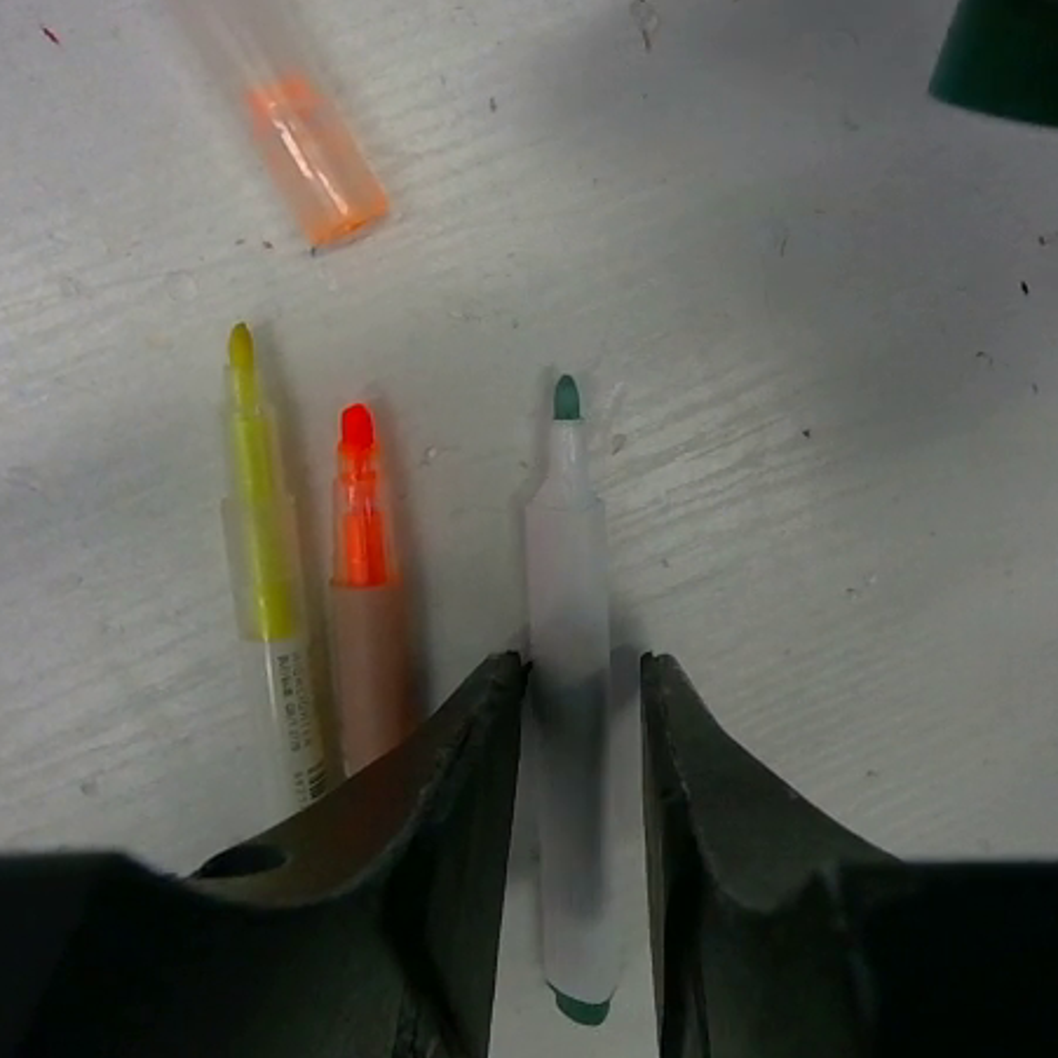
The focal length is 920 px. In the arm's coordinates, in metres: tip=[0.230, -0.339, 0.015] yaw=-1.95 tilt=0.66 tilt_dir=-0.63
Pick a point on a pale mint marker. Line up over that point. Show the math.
Pale mint marker: pixel (564, 517)
Going straight down, the gripper lands at: (591, 671)
Offset right in the image ≈ -0.004 m
Offset up in the image ≈ 0.025 m
Image right, in the arm's axes = (cos(yaw), sin(yaw)) = (cos(-1.95), sin(-1.95)) = (-0.370, -0.929)
Image up, in the arm's axes = (-sin(yaw), cos(yaw)) = (0.929, -0.370)
Move = offset right · image right + offset up · image up = -0.004 · (-0.370, -0.929) + 0.025 · (0.929, -0.370) = (0.025, -0.006) m
Target = tip + move = (0.230, -0.339) + (0.025, -0.006) = (0.255, -0.345) m
Distance to move = √(0.025² + (-0.006)²) = 0.026 m
Already lined up (within 0.02 m)? 0.026 ≥ 0.02, so no
